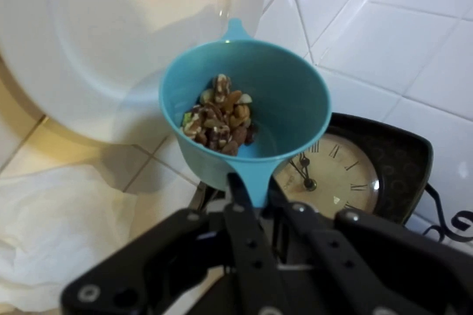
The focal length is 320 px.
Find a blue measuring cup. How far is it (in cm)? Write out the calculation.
Pixel: (284, 94)
Edge pixels: (189, 167), (287, 49)
Size in the image = √((287 − 189)² + (167 − 49)²) = 153 px
True size ≈ 9.3 cm
Distance = focal length × true size / size in the image = 320 × 9.3 / 153 = 19.5 cm
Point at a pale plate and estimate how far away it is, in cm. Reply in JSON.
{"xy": [88, 47], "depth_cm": 22.2}
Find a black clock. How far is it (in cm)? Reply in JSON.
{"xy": [390, 170], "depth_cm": 30.3}
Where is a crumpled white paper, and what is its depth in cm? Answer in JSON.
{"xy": [26, 236], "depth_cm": 23.8}
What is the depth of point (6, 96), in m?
0.212
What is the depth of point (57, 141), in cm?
25.3
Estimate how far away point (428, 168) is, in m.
0.275
